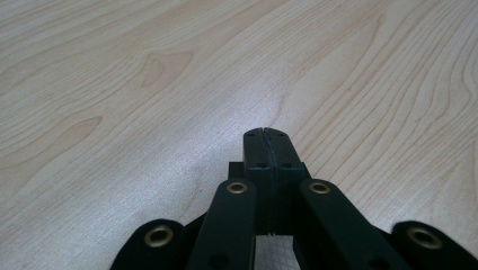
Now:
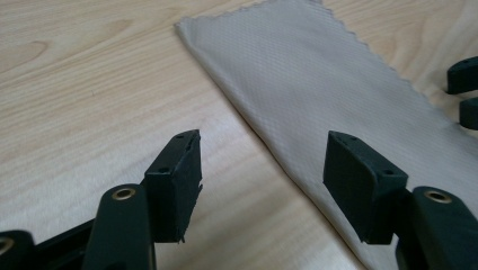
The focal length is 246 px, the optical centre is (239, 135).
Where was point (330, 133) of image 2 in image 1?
on the gripper
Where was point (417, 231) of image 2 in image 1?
on the gripper
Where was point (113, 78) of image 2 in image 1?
out of view
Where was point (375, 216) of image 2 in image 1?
on the gripper
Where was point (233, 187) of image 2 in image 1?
out of view
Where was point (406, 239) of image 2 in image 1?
on the gripper
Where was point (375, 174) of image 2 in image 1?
on the gripper
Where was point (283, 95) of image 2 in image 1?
out of view
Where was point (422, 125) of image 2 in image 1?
out of view
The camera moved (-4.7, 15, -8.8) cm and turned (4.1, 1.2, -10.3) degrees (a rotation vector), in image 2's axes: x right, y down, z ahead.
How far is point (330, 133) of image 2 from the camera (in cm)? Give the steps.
Same point in image 1: it moves with the camera, so can't triangulate
Depth ≈ 9.1 cm
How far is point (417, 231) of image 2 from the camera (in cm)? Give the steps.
Same point in image 1: it moves with the camera, so can't triangulate
Depth ≈ 5.6 cm
